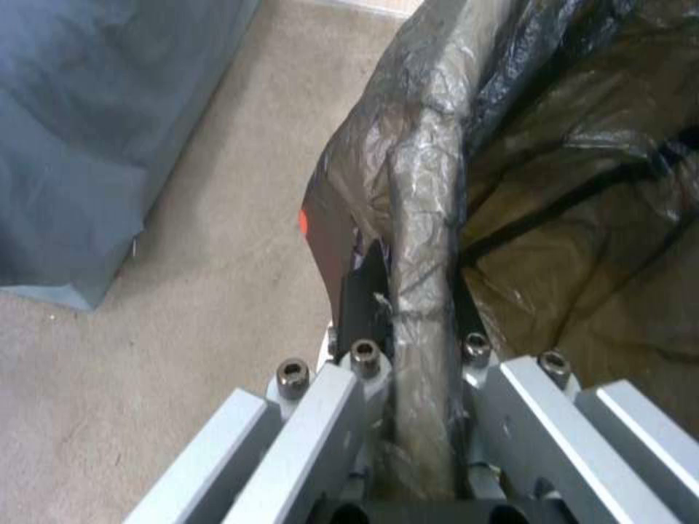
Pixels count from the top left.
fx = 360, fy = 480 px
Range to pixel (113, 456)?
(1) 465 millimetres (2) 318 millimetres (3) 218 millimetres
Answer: 1
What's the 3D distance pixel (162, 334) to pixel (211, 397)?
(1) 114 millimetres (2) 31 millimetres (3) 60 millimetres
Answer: 1
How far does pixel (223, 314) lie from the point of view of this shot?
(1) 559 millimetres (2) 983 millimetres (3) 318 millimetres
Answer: 1
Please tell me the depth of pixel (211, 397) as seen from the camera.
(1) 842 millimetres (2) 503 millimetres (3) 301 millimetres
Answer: 2
